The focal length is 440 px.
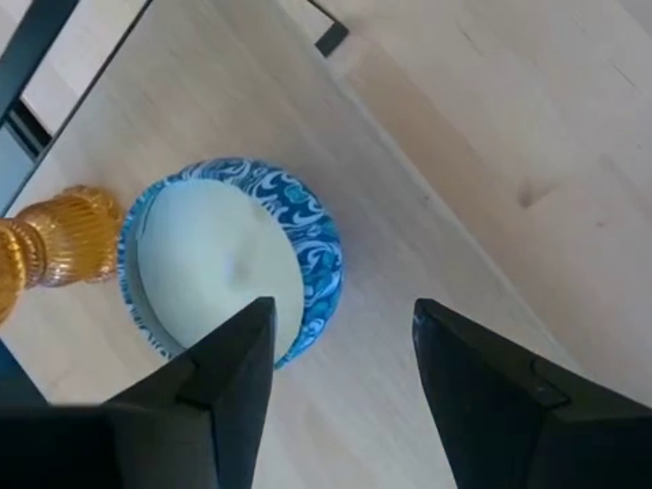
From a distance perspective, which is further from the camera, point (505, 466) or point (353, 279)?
point (353, 279)

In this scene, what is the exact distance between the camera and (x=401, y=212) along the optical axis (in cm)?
13.0

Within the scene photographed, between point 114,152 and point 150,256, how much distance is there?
0.051 m

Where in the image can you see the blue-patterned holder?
(231, 277)

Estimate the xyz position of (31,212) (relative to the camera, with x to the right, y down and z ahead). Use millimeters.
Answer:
(-99, -11, 143)

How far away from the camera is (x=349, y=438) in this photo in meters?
0.154

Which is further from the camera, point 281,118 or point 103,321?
point 103,321

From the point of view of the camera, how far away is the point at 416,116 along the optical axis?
262 millimetres

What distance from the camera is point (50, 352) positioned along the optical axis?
0.193m

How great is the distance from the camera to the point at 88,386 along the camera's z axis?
190 mm

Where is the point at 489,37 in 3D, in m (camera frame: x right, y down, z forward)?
(0.088, -0.112, 0.241)

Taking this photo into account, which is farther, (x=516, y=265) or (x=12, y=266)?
(x=516, y=265)

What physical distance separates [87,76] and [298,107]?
276mm

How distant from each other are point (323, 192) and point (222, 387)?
3.28 inches

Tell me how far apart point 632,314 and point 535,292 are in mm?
50

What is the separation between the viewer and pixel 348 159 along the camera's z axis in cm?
13.2

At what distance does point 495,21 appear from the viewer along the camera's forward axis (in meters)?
0.238

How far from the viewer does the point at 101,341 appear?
0.182 metres
